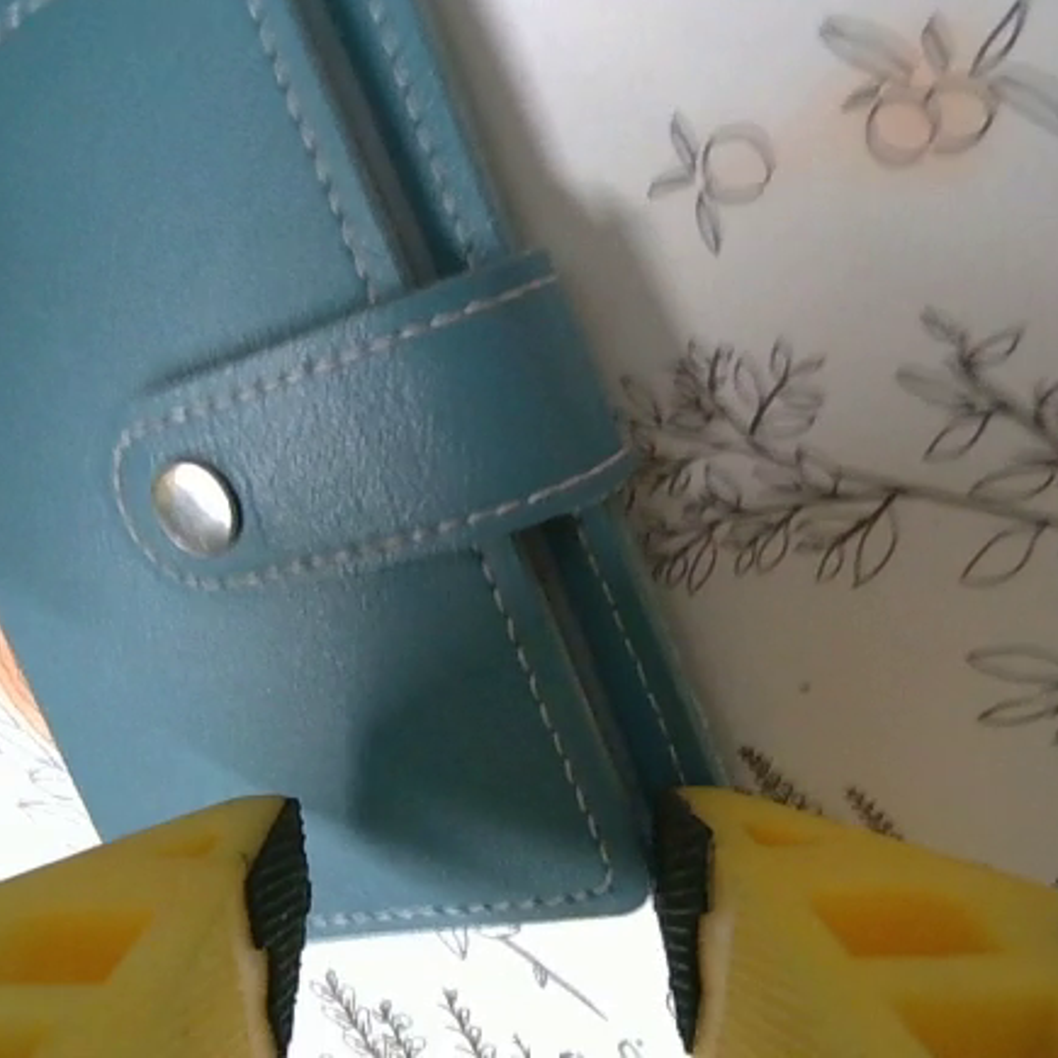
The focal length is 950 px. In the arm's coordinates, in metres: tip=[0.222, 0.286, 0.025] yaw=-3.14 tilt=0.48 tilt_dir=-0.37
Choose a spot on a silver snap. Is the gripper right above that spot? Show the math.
Silver snap: pixel (195, 499)
Going straight down, the gripper lands at: (481, 835)
Offset right in the picture ≈ -0.028 m
Offset up in the picture ≈ 0.032 m
Picture right, in the arm's axes = (cos(yaw), sin(yaw)) = (cos(-3.14), sin(-3.14)) = (-1.000, -0.002)
Picture up, in the arm's axes = (-sin(yaw), cos(yaw)) = (0.002, -1.000)
Move = offset right × picture right + offset up × picture up = -0.028 × (-1.000, -0.002) + 0.032 × (0.002, -1.000) = (0.028, -0.032) m
New position = tip + move = (0.222, 0.286) + (0.028, -0.032) = (0.250, 0.254) m
Distance to move = √(0.028² + (-0.032)²) = 0.043 m
Lined up (within 0.02 m)? 0.043 ≥ 0.02, so no
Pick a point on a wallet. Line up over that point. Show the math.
Wallet: pixel (249, 400)
Going straight down, the gripper lands at: (481, 835)
Offset right in the picture ≈ -0.021 m
Offset up in the picture ≈ 0.043 m
Picture right, in the arm's axes = (cos(yaw), sin(yaw)) = (cos(-3.14), sin(-3.14)) = (-1.000, -0.002)
Picture up, in the arm's axes = (-sin(yaw), cos(yaw)) = (0.002, -1.000)
Move = offset right × picture right + offset up × picture up = -0.021 × (-1.000, -0.002) + 0.043 × (0.002, -1.000) = (0.021, -0.043) m
New position = tip + move = (0.222, 0.286) + (0.021, -0.043) = (0.243, 0.243) m
Distance to move = √(0.021² + (-0.043)²) = 0.048 m
Lined up already (within 0.02 m)? 0.048 ≥ 0.02, so no
